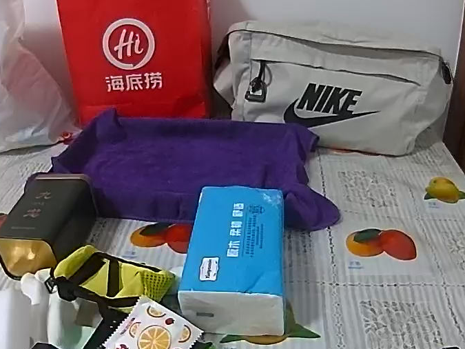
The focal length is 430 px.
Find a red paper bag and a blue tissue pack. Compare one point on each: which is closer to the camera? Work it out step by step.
Red paper bag: at (136, 29), depth ≈ 58.6 cm
Blue tissue pack: at (232, 278), depth ≈ 35.0 cm
Comparison: 35.0 < 58.6
Closer to the camera: blue tissue pack
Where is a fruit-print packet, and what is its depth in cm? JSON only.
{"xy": [152, 341], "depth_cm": 32.6}
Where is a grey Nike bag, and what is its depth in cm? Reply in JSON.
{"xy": [370, 92], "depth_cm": 59.4}
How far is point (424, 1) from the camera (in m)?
0.661
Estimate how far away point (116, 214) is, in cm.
50.5
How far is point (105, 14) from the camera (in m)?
0.570
